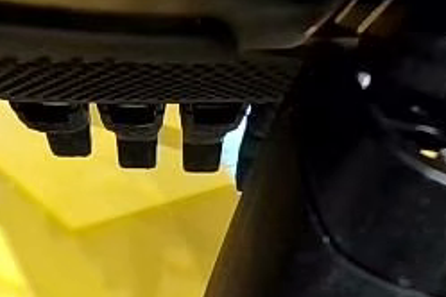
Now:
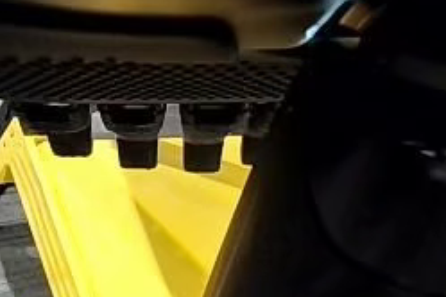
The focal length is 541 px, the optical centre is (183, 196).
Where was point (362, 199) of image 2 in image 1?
on the gripper
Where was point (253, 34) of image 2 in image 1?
on the gripper
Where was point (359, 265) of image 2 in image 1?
on the gripper
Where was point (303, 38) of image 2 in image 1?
on the gripper
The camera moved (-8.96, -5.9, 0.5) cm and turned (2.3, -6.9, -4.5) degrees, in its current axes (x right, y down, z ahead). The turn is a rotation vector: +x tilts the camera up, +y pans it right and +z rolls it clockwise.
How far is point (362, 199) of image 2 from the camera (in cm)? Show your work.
Same point in image 1: it moves with the camera, so can't triangulate
Depth: about 6.4 cm
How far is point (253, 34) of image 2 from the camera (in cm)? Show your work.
Same point in image 1: it moves with the camera, so can't triangulate
Depth: about 6.4 cm
